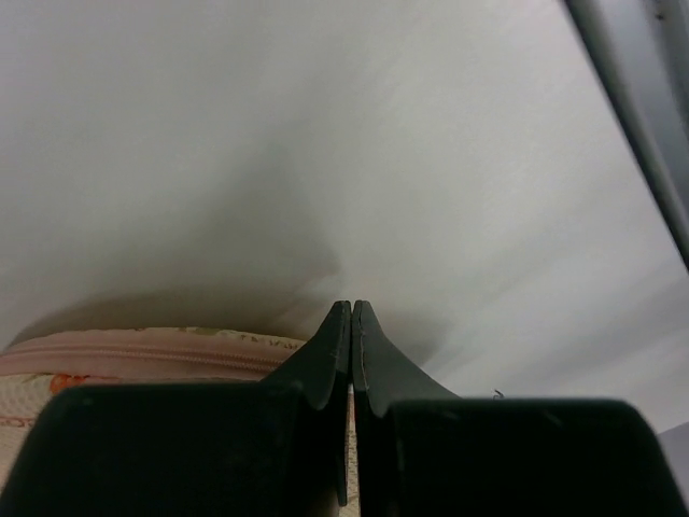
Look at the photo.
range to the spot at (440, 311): 7.7 inches
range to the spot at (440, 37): 4.3 inches
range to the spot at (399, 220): 5.9 inches
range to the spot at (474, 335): 8.6 inches
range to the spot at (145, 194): 4.8 inches
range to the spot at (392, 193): 5.5 inches
